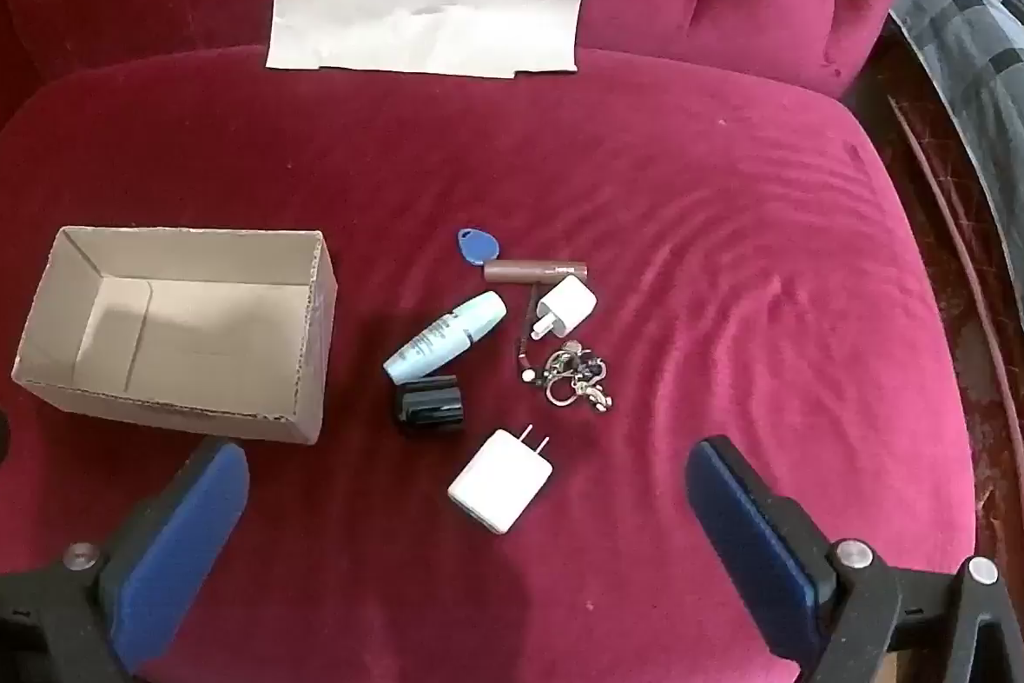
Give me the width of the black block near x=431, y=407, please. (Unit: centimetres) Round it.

4 cm

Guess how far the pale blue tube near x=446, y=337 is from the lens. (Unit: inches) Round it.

13 in

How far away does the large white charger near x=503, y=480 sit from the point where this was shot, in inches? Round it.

12 in

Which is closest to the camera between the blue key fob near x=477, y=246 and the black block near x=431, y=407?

the black block

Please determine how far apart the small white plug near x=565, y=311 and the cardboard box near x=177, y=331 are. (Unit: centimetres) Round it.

28 cm

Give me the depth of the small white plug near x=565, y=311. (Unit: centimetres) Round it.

35 cm

